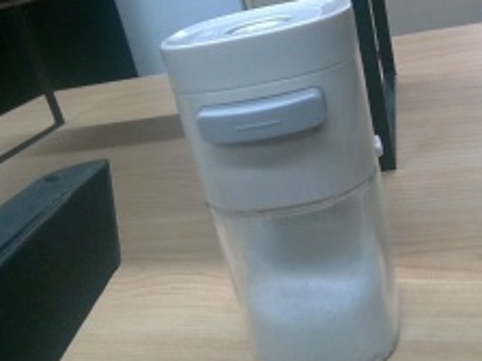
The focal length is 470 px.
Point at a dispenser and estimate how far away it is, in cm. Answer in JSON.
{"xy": [289, 194], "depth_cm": 14.2}
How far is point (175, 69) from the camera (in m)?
0.142
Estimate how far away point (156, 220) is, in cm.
31.8
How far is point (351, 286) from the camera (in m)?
0.160
